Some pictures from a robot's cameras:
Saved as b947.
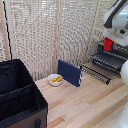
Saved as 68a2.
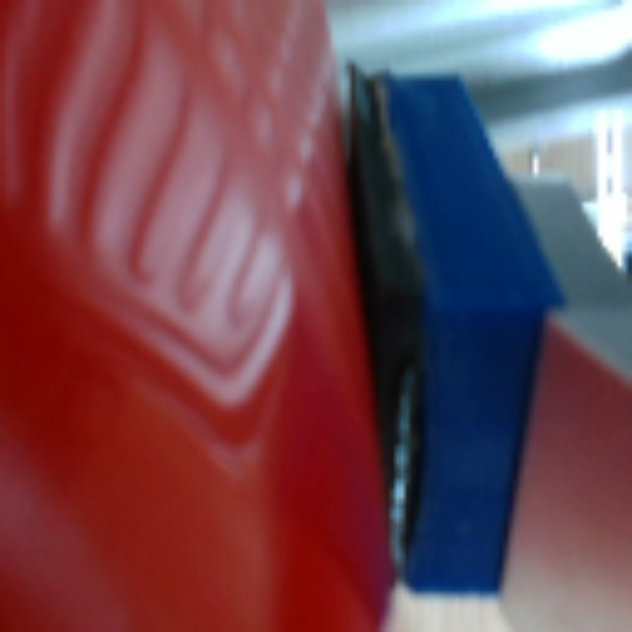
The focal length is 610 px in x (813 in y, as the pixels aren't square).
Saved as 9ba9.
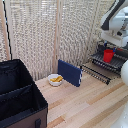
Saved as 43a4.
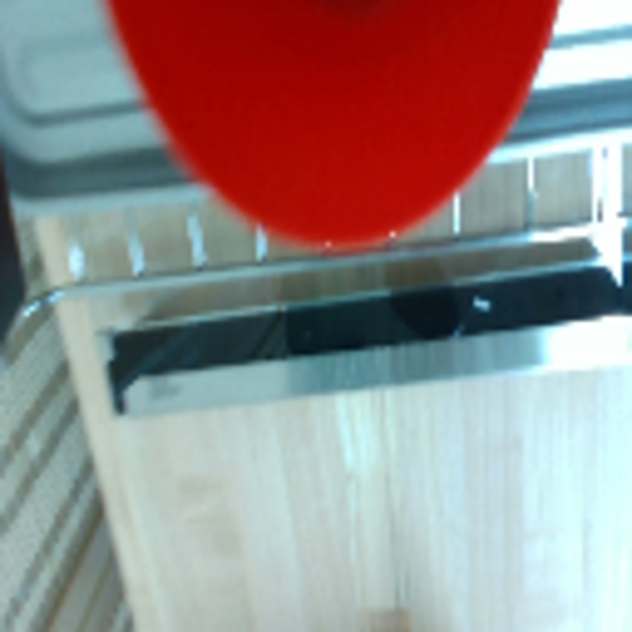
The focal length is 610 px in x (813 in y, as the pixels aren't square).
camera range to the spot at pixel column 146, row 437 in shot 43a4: 14.1 inches.
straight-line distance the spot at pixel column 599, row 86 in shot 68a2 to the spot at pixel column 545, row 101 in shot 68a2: 0.9 inches.
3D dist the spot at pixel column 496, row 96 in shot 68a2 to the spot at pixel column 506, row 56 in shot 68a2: 0.6 inches.
